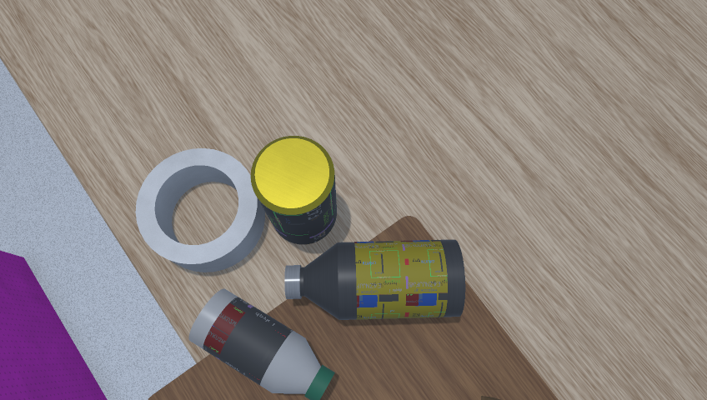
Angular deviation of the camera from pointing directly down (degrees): 17
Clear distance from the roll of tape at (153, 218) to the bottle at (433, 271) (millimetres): 43
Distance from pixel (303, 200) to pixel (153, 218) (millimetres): 159
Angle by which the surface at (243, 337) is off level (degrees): 3
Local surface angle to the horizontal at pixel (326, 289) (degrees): 41
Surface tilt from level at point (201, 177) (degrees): 90
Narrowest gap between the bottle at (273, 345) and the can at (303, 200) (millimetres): 69
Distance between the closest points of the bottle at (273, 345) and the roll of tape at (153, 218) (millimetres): 24
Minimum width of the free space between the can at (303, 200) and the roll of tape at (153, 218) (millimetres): 6
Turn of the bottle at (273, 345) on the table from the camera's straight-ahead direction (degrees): 63
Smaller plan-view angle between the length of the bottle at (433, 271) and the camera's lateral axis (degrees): 2
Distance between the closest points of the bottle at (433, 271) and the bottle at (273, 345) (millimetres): 21
